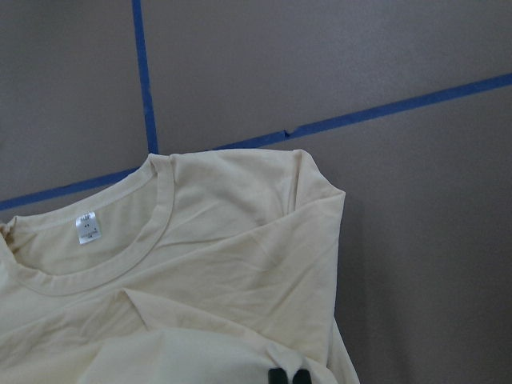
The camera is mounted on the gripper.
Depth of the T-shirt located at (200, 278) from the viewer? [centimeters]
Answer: Roughly 30.9 centimeters from the viewpoint.
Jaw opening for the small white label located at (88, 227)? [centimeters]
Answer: It measures about 2.1 centimeters.
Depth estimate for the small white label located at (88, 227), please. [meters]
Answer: It's 0.344 meters away.
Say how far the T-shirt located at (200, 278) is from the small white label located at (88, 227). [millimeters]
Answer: Approximately 121 millimeters.
